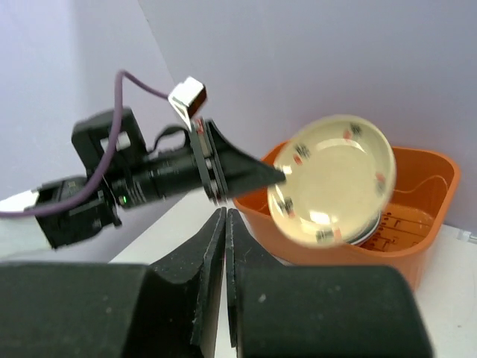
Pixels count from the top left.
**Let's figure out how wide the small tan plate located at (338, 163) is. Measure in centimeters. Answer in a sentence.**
Width-wise, the small tan plate located at (338, 163) comes in at 14.7 cm.

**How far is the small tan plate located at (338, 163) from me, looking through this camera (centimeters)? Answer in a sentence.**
Measured from the camera, the small tan plate located at (338, 163) is 33.5 cm away.

